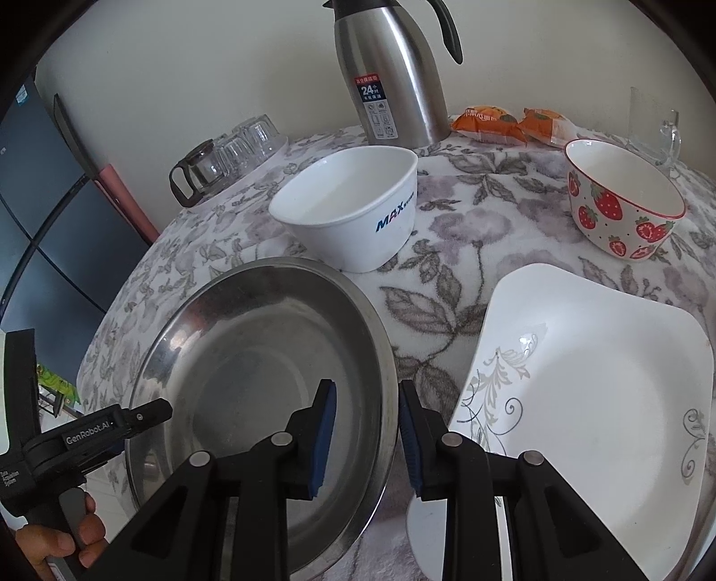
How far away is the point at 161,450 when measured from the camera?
6.66 inches

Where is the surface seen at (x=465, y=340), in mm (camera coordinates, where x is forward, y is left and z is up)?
(153, -60, -15)

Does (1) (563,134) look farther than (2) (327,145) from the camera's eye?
No

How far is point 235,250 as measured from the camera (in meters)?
0.290

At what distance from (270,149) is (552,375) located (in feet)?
1.891

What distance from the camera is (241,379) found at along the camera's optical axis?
7.44 inches

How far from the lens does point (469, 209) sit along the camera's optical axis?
0.702 ft

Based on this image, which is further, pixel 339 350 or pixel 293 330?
pixel 293 330

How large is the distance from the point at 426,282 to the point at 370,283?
42 millimetres

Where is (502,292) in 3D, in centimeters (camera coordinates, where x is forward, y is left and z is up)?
(13.0, -7.2, 1.2)

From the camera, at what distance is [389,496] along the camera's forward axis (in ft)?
0.384

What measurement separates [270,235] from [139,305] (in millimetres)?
272

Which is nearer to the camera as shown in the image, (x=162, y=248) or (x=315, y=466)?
(x=315, y=466)

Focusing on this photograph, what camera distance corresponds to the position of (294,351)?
0.187 meters

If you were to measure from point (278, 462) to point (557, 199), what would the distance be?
0.280 metres

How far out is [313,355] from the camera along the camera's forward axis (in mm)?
180

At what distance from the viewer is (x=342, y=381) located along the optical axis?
0.162 metres

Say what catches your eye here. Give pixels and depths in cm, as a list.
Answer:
- desk [448,277]: 18.2 cm
- steel plate [251,349]: 20.2 cm
